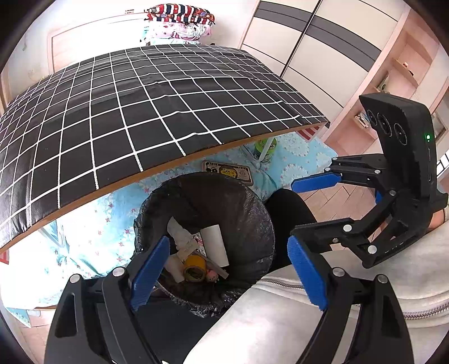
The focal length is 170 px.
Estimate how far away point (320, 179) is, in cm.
17.3
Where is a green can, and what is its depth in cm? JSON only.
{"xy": [265, 148], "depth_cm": 51.6}
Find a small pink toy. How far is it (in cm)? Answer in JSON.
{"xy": [212, 277], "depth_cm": 34.4}
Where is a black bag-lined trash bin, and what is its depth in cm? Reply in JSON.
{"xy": [252, 202], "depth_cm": 31.9}
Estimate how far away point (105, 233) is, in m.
0.326
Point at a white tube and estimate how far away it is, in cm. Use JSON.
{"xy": [215, 245], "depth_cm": 37.9}
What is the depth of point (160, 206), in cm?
28.1
